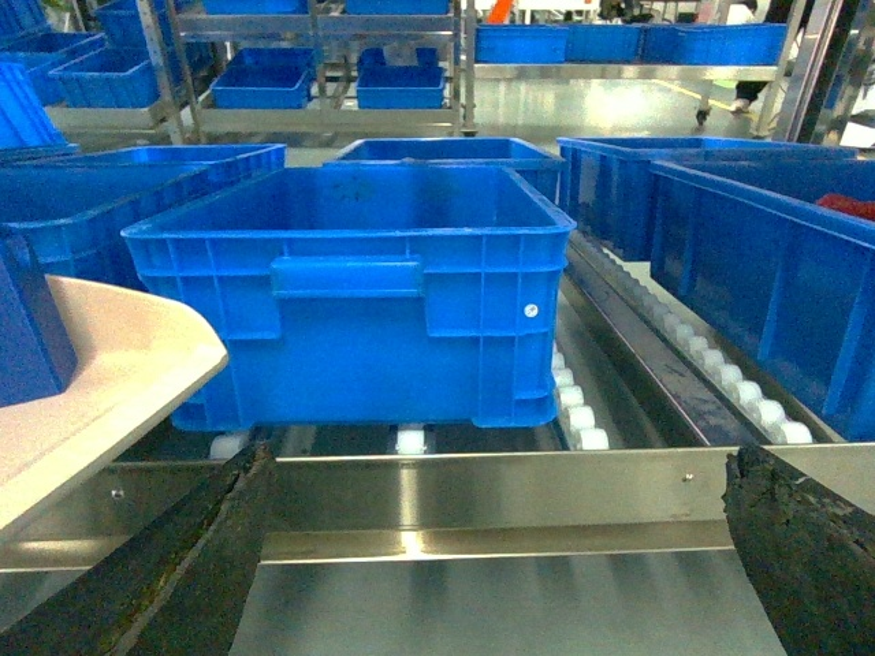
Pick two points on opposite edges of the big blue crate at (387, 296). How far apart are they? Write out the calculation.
Actual size ≈ 27.3 cm
Edge pixels: (179, 299), (555, 294)
Size in pixels = √((555 − 179)² + (299 − 294)²) = 376 px
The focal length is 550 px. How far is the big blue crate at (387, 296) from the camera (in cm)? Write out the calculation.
Distance = focal length × actual size / size in pixels = 550 × 27.3 / 376 = 39.9 cm
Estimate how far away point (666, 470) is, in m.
0.41
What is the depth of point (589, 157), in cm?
100.7
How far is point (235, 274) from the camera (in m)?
0.38
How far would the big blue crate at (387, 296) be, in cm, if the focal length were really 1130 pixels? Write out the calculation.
Distance = focal length × actual size / size in pixels = 1130 × 27.3 / 376 = 82.0 cm
